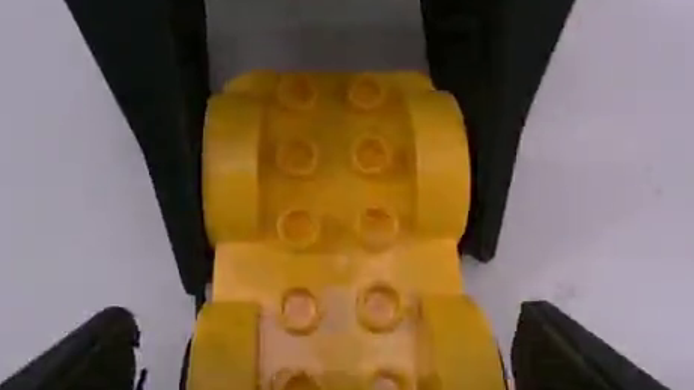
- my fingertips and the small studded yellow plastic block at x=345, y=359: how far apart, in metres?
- Roughly 0.020 m
